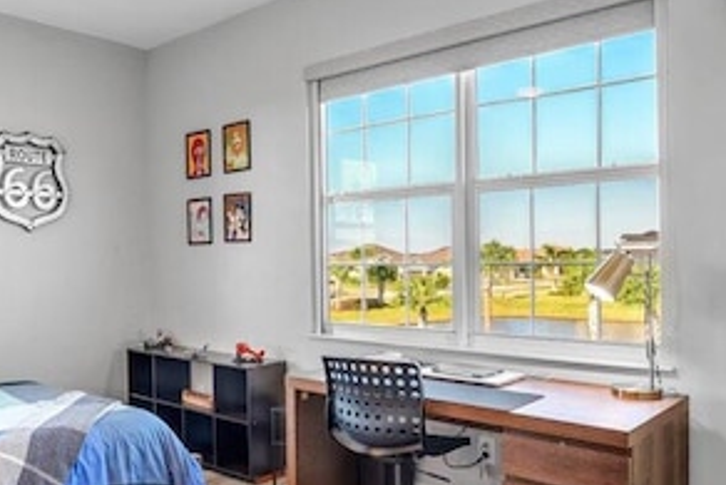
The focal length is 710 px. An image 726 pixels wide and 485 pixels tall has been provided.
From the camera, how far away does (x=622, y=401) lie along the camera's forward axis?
2721mm

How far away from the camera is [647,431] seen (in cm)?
242

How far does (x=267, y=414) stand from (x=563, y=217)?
6.39 feet

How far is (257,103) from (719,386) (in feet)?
9.23

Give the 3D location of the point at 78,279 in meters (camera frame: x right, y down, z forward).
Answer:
(-1.89, 0.25, 4.50)

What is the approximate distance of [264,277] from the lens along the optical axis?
13.9ft

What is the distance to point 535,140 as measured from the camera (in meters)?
3.29

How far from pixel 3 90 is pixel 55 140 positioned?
0.43 meters

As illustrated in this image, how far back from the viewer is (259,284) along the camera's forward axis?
4.26 meters

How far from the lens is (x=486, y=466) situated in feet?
10.9

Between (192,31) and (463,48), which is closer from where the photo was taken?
(463,48)

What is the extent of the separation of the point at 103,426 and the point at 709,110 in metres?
2.66

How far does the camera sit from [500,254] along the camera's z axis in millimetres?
3390

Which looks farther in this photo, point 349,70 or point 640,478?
point 349,70

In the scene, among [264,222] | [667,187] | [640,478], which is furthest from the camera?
[264,222]

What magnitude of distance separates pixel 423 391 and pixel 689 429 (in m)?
0.98

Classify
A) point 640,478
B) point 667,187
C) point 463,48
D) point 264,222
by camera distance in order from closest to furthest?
point 640,478 → point 667,187 → point 463,48 → point 264,222

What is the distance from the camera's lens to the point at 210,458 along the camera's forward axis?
425 cm

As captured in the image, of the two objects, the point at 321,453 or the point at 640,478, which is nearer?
the point at 640,478

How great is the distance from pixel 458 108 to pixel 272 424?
79.2 inches

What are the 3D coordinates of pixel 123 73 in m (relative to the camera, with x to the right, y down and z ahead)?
(-1.69, -1.18, 4.84)

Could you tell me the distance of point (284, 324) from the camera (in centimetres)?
414

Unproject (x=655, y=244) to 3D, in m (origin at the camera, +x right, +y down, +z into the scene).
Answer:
(1.04, 0.01, 2.73)
